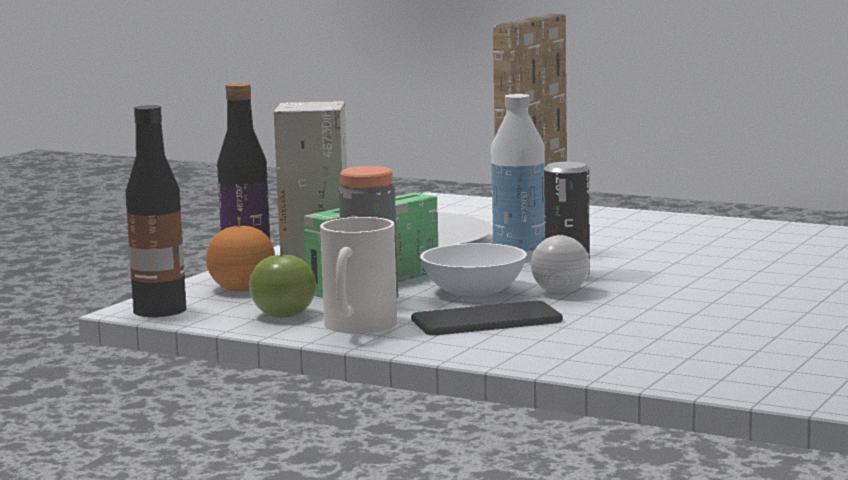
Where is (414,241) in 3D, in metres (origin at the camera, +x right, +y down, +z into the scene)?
(-0.011, 0.002, 2.051)

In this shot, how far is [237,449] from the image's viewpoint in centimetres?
389.4

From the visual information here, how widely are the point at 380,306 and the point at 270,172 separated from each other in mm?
5584

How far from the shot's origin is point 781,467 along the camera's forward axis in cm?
368.8

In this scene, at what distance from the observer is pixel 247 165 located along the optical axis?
2053mm

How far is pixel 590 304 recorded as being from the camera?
1916mm

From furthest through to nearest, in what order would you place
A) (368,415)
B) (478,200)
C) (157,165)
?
(368,415), (478,200), (157,165)

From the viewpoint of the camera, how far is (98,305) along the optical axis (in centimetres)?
520.7

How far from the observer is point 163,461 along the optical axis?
3828 mm

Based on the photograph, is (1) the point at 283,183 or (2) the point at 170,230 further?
(1) the point at 283,183

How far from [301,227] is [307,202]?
3.1cm

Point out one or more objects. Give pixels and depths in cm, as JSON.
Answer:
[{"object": "bowl", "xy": [473, 277], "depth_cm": 192.4}, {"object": "phone", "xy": [486, 317], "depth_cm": 184.2}]

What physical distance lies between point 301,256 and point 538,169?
0.309 metres

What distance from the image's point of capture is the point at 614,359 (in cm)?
170.6

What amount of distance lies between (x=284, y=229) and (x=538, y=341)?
16.11 inches

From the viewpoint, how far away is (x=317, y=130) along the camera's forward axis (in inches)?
79.49

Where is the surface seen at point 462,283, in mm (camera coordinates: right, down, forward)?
(43, 49, 1932)

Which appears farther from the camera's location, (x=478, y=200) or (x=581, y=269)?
(x=478, y=200)
